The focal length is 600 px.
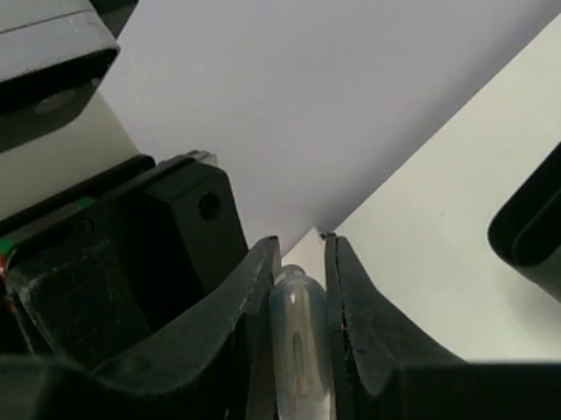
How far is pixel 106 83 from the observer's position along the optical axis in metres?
0.56

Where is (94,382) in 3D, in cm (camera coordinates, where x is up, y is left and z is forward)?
(-1.1, 1.2, 4.1)

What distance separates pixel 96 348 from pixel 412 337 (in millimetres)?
88

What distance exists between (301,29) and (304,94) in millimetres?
66

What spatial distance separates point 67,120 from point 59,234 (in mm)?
30

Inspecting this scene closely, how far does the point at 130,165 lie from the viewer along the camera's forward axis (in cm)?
17.7

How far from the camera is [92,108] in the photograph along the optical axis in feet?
0.56

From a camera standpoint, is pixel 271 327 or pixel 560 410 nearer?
pixel 560 410

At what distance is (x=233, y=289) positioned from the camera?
0.362 feet

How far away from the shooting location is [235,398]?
76 mm

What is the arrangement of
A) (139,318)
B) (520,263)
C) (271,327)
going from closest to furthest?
(271,327) < (139,318) < (520,263)

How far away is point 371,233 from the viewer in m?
0.59

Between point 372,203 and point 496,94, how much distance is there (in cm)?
16.4

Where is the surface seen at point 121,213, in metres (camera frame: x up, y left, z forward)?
(-0.001, 0.042, 0.164)

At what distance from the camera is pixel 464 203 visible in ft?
1.66

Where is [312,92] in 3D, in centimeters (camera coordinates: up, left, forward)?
(11.7, -3.2, 59.1)

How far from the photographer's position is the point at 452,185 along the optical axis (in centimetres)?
53.1

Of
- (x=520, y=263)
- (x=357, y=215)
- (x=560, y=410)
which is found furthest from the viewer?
(x=357, y=215)

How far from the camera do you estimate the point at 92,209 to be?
158 mm

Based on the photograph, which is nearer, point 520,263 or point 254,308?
point 254,308

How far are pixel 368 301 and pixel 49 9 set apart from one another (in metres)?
0.09

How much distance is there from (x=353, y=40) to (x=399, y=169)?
141mm

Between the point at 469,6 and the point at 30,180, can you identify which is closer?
the point at 30,180
